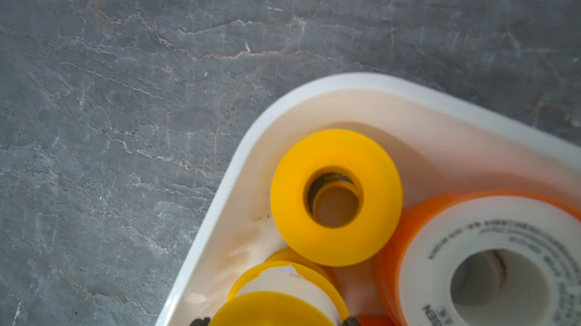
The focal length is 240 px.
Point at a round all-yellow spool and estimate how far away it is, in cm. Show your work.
Position in the image: (344, 226)
Edge pixels: (314, 261), (358, 133)
Size in pixels = √((358 − 314)² + (261 − 133)²) = 135 px
Actual size ≈ 5.7 cm
Depth = focal length × actual size ÷ size in pixels = 240 × 5.7 ÷ 135 = 10.1 cm
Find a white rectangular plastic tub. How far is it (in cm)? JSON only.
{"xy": [455, 146], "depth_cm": 9.4}
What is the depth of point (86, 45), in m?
0.20
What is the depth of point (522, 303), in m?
0.09
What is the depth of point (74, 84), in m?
0.21
